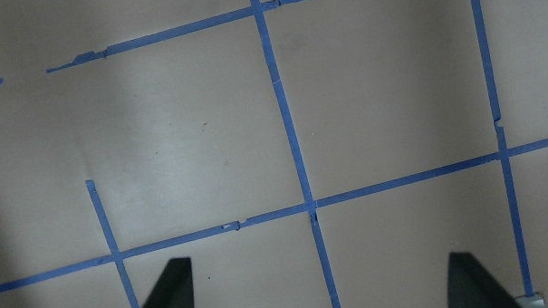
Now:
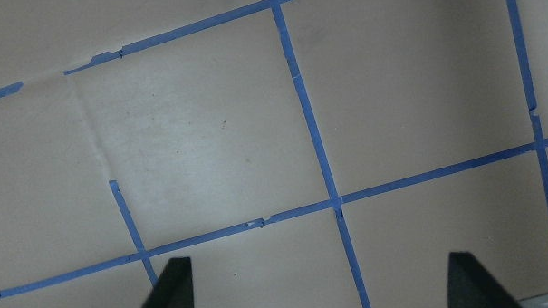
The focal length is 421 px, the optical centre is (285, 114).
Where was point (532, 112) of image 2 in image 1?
[496, 123]
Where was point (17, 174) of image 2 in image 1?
out of view
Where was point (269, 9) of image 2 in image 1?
[252, 16]
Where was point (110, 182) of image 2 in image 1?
[87, 182]
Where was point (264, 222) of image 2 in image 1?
[239, 225]
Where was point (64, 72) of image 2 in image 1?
[47, 70]
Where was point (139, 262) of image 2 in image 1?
[112, 264]
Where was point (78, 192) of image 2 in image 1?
[53, 191]
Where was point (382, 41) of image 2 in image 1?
[359, 51]
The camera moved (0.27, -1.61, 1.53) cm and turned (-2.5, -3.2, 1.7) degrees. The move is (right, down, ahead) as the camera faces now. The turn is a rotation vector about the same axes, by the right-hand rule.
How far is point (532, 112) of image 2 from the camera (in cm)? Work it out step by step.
Match in image 1: (496, 123)
Lens distortion: small
With the camera's turn undone = (496, 123) rotated by (2.5, 3.2, -1.7) degrees = (526, 98)
Disparity in y = 98 - 112 = -14 px
Pixels from centre = 98 - 114 = -16 px
Depth = (focal length * move down - pixels from centre * move ahead) / disparity = (421 * (-1.61) - (-16) * 1.53) / (-14) = (-677.81 - (-24.48)) / (-14) = -653.33 / (-14) = 46.7 cm
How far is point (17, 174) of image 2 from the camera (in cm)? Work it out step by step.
Match in image 1: out of view, so can't triangulate
Estimated depth ≈ 51.0 cm
